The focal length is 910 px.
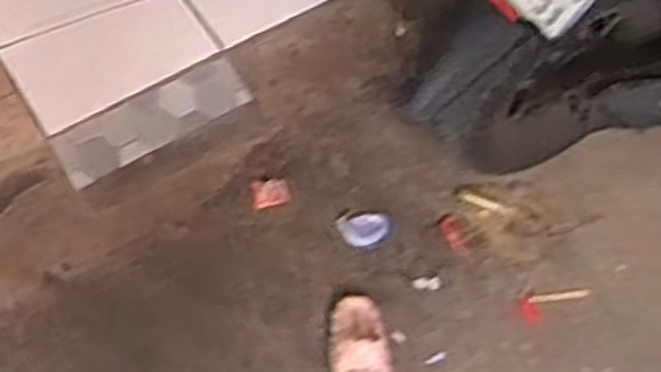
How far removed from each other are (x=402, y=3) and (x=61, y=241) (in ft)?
3.231

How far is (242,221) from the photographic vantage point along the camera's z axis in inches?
70.93

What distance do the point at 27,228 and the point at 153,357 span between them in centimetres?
36.6

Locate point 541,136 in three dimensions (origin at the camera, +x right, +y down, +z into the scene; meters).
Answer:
(0.411, -0.098, 1.883)

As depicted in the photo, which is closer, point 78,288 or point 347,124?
point 78,288

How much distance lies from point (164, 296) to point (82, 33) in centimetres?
59.4

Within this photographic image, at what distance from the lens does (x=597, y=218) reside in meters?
1.931

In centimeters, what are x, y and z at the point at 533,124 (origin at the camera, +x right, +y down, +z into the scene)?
(39.5, -12.2, 187.7)

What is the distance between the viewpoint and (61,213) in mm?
1763

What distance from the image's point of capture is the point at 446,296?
5.910 feet

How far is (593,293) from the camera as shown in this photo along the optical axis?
1.877m

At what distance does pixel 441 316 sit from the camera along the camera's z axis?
179.4 cm

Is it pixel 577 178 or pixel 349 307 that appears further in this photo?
pixel 577 178

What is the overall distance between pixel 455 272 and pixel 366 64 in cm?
53.6

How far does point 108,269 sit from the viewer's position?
5.688 ft

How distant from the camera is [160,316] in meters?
1.690

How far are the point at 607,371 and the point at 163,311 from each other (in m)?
0.846

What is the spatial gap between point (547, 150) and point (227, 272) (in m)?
0.691

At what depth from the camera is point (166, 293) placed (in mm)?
1714

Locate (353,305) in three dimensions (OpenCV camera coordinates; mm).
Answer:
(40, 223, 1724)
